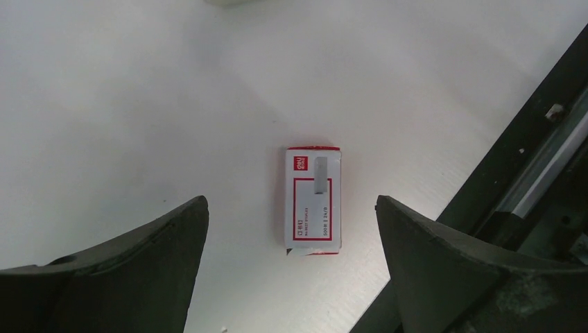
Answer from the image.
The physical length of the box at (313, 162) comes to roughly 75 mm.
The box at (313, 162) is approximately 38 mm in width.
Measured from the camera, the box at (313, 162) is 208 mm away.
